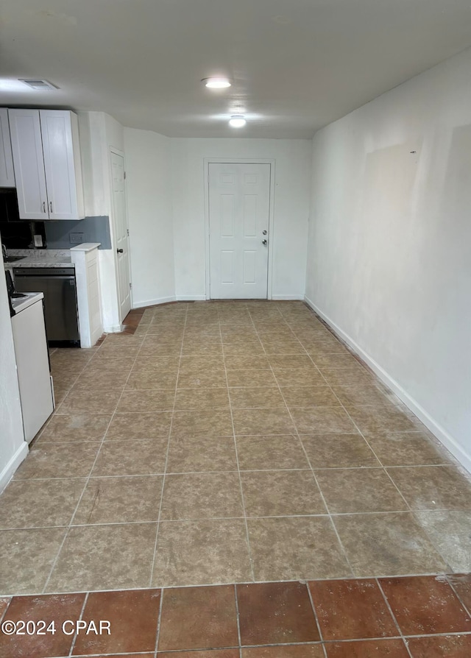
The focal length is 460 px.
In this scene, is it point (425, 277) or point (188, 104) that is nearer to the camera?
point (425, 277)

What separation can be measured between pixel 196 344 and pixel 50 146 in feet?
8.07

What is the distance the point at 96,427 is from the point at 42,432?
1.15 ft

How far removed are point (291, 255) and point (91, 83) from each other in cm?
411

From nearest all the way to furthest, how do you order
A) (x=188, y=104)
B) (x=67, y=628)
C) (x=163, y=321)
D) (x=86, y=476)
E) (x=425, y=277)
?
(x=67, y=628)
(x=86, y=476)
(x=425, y=277)
(x=188, y=104)
(x=163, y=321)

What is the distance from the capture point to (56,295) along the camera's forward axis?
4.72 meters

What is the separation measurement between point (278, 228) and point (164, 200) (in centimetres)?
171

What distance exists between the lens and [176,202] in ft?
22.1

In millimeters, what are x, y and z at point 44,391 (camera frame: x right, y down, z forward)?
(-1344, 438, 3270)

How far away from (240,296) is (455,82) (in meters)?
4.68

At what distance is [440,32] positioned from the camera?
2363 mm

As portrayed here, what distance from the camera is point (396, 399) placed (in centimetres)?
368

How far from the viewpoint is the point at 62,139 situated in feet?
15.0

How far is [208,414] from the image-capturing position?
345 centimetres

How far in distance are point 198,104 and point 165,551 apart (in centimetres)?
374

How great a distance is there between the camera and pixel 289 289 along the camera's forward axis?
283 inches

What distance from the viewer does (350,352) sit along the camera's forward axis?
4.79 metres

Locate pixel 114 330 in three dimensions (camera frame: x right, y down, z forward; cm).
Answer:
(-142, 1, 543)

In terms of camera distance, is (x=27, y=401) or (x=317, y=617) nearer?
(x=317, y=617)

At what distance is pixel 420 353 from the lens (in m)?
3.30

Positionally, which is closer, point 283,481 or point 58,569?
point 58,569

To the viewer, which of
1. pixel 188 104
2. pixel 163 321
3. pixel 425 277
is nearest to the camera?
pixel 425 277

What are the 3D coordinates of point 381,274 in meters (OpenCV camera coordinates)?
(1.26, -0.47, 4.02)
